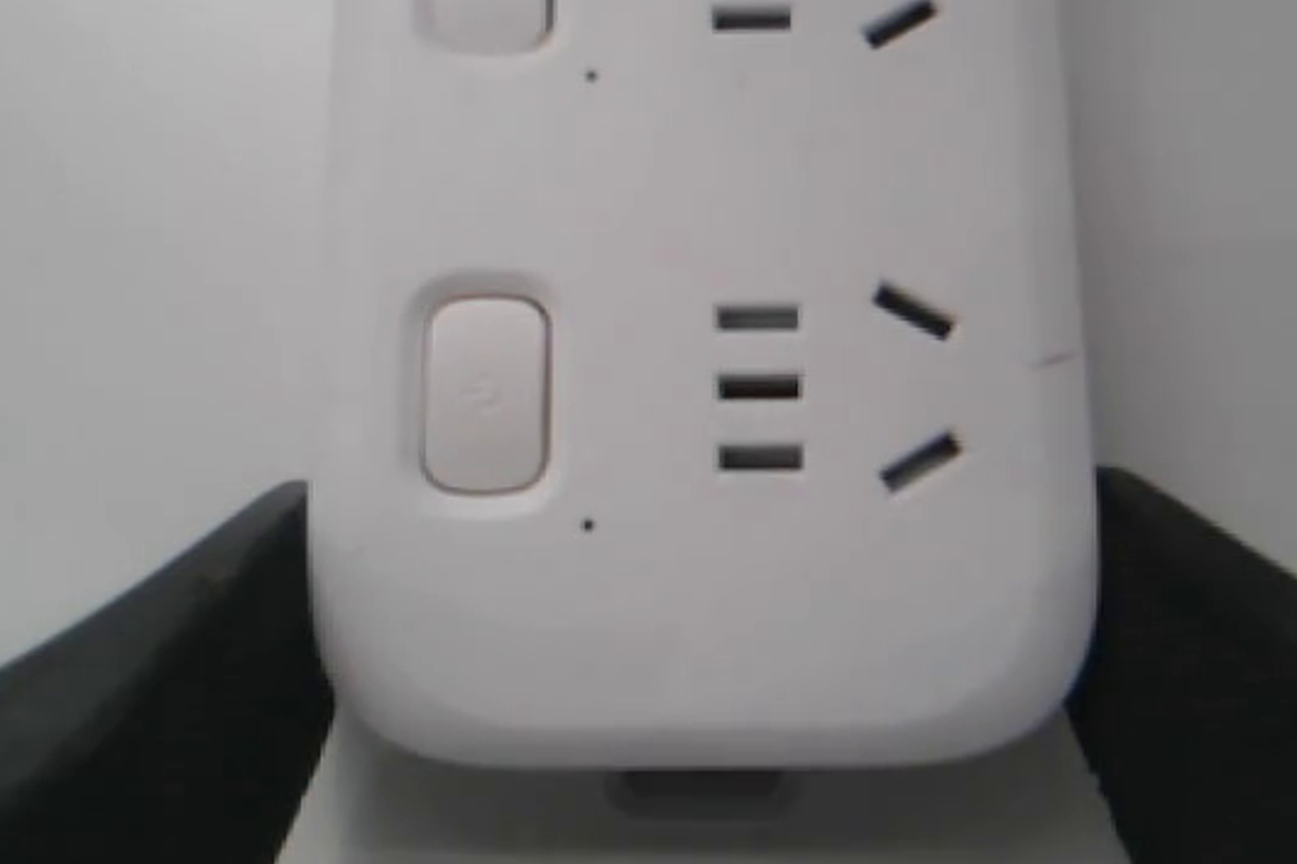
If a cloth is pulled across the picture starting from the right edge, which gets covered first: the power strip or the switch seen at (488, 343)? the power strip
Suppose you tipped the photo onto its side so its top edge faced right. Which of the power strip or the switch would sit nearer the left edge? the power strip
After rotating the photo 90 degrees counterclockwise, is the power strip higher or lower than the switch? higher
